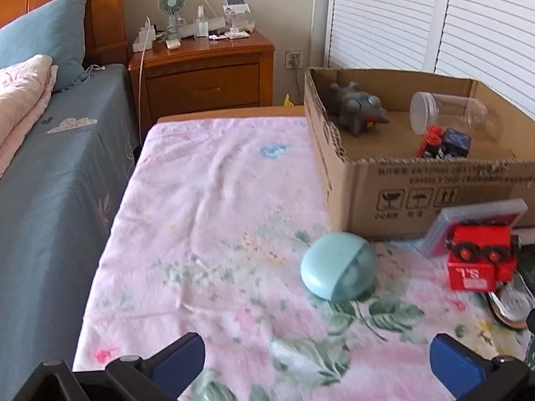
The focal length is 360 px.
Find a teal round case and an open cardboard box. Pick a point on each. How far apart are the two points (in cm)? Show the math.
Teal round case: at (338, 259), depth ≈ 24.5 cm
Open cardboard box: at (465, 185), depth ≈ 25.9 cm
Gap across the image ≈ 11.6 cm
Depth gap = 25.9 − 24.5 = 1.4 cm
Distance = √(gap across the image² + depth gap²) = √(11.6² + 1.4²) = 11.7 cm
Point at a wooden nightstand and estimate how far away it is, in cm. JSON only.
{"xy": [200, 71], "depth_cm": 98.1}
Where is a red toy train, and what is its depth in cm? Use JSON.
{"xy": [479, 257], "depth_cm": 22.7}
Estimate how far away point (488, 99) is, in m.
0.42
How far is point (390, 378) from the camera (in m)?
0.21
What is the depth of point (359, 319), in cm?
23.7
